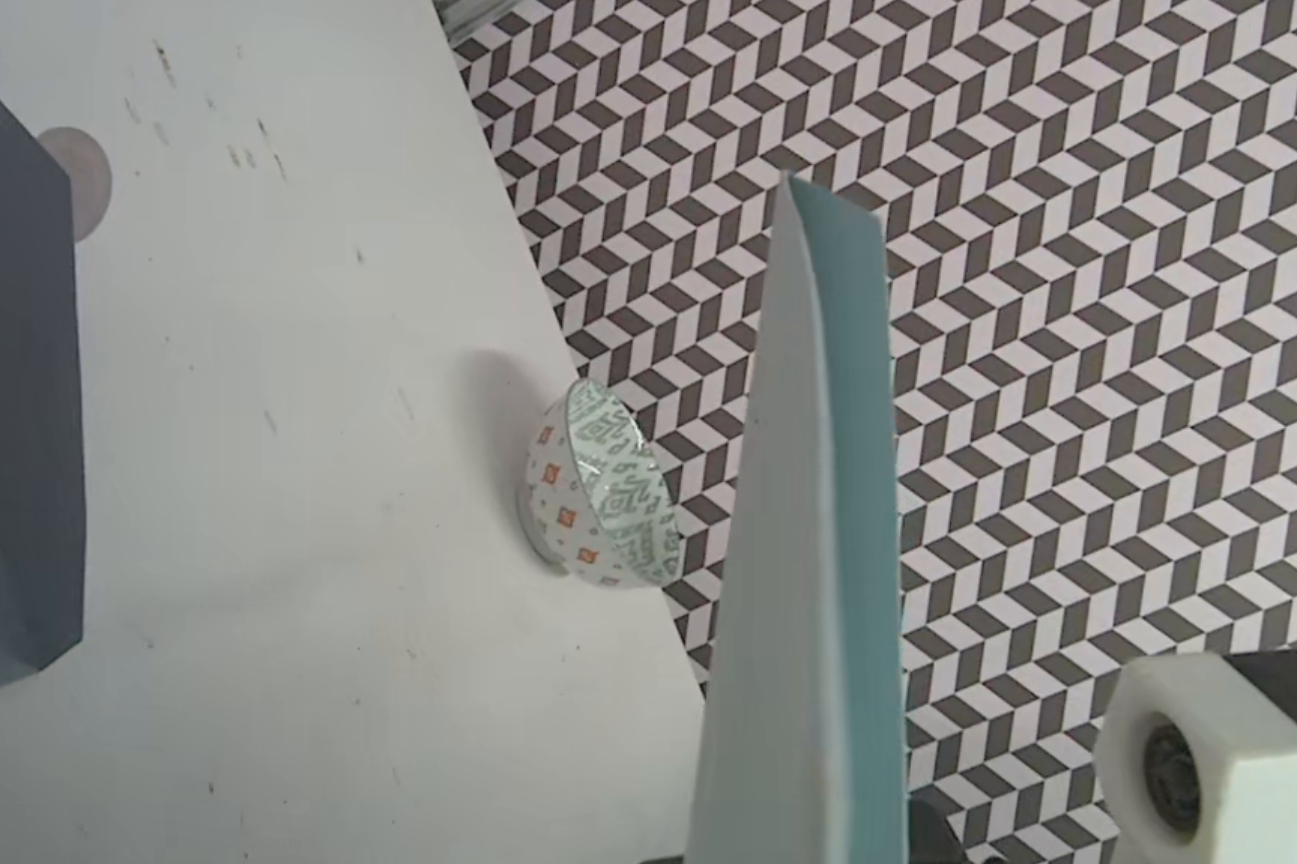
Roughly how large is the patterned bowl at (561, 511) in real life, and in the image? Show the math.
Real span ~ 9.8 cm
Edges: (556, 402), (624, 585)
Span in the image = sqrt((624 - 556)**2 + (585 - 402)**2) = 195 px
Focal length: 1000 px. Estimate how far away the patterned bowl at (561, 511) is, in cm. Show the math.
Distance = focal length * real span / span in the image = 1000 * 9.8 / 195 = 50.3 cm
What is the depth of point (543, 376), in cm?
68.2
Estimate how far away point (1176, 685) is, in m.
0.185
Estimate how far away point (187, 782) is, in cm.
31.0
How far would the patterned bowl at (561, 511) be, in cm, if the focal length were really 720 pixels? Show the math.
Distance = focal length * real span / span in the image = 720 * 9.8 / 195 = 36.2 cm
